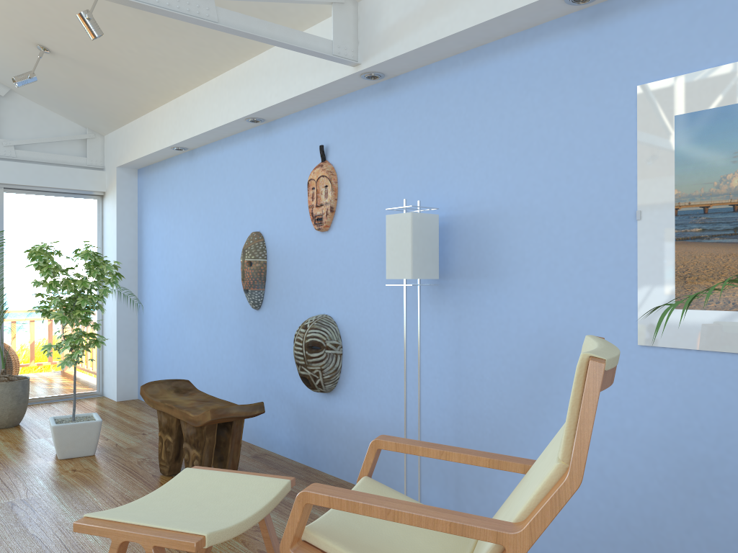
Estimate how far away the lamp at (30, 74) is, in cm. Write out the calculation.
Edge pixels: (47, 48), (16, 87)
Real size ≈ 37.1 cm
Size in the image = √((47 − 16)² + (87 − 48)²) = 50 px
Focal length ≈ 640 px
Depth = focal length × real size ÷ size in the image = 640 × 37.1 ÷ 50 = 474.9 cm
